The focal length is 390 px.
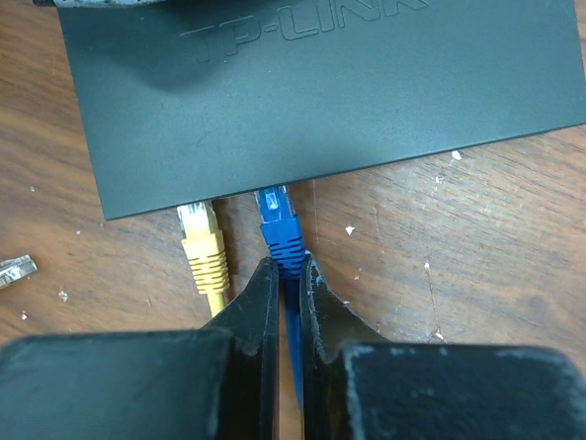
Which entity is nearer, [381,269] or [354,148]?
[354,148]

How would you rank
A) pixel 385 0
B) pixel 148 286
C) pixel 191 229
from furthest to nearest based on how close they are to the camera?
pixel 148 286, pixel 191 229, pixel 385 0

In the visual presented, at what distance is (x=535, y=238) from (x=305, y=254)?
0.085 metres

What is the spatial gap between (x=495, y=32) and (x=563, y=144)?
0.053 metres

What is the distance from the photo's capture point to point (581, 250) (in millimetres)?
141

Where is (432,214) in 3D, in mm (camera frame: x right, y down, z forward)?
(52, -2, 146)

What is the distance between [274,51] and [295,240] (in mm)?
61

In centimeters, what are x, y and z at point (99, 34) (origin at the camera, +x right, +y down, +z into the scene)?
(-6.3, -6.0, 12.5)

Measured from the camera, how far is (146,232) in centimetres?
15.9

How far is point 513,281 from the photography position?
14.5 cm

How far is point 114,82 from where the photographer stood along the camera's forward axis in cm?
12.7

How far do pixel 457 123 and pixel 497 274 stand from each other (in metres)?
0.063

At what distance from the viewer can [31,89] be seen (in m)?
0.160

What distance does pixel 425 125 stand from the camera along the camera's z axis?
0.393 feet

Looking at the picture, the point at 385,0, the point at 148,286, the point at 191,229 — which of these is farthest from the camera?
the point at 148,286

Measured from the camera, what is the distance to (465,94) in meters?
0.118

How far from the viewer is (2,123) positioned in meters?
0.162

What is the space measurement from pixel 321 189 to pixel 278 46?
0.054 m

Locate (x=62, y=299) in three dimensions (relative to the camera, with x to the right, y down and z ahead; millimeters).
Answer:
(-99, 34, 166)

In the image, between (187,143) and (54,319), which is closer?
(187,143)

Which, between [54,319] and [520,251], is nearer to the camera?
[520,251]

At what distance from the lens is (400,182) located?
146mm

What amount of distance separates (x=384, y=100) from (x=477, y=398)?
10.4 centimetres
